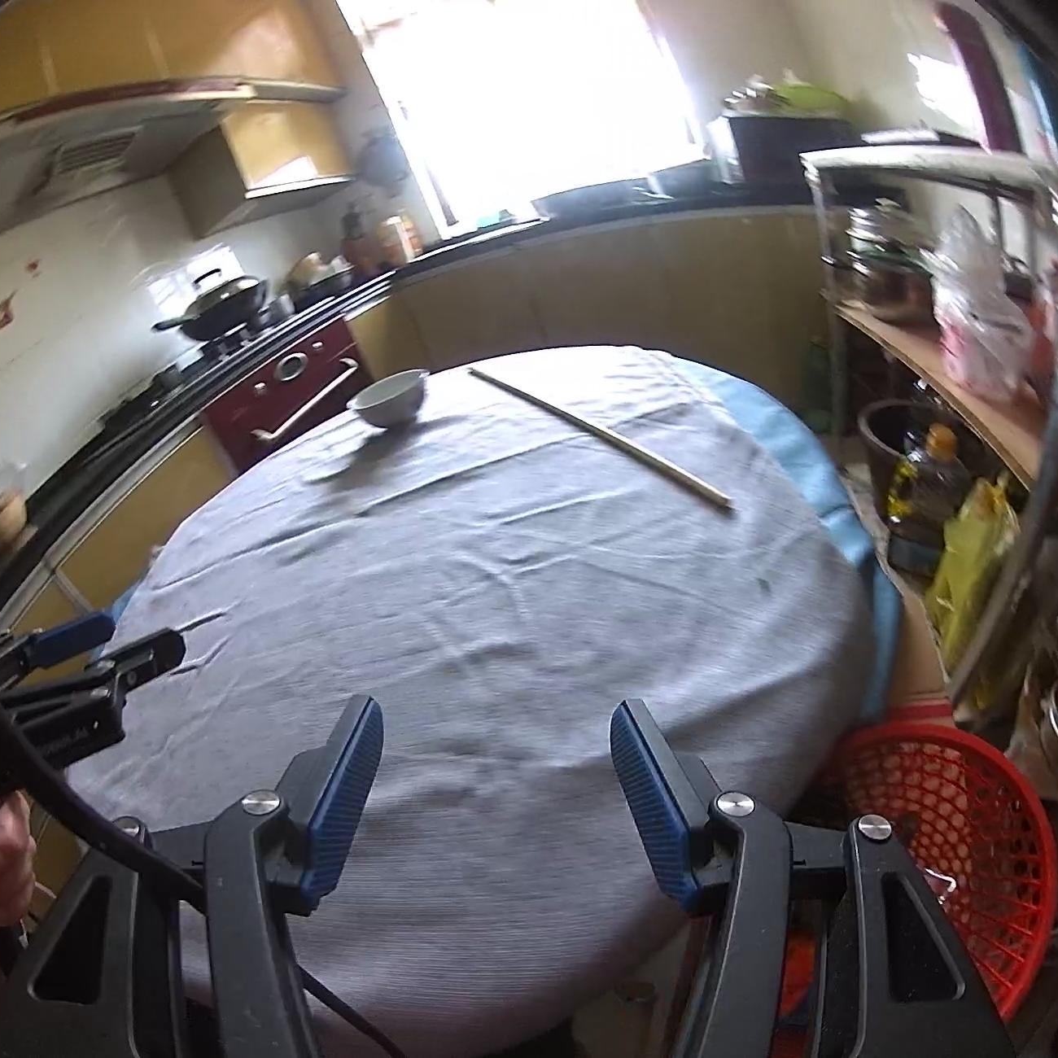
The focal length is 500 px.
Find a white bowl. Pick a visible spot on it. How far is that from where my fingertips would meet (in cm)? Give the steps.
Where the fingertips would meet: at (495, 711), depth ~ 12.9 cm
White bowl: at (394, 398), depth ~ 62.4 cm
Forward = object depth - fingertip depth = 62.4 - 12.9 = 49.5 cm
Right of the fingertips ~ -12.8 cm
Down from the fingertips ~ -26.7 cm
Distance = sqrt(forward**2 + right**2 + down**2) = sqrt(49.5**2 + (-12.8)**2 + (-26.7)**2) = 57.7 cm
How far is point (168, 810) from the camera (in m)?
0.29
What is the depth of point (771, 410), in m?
0.42
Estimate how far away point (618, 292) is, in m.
1.33
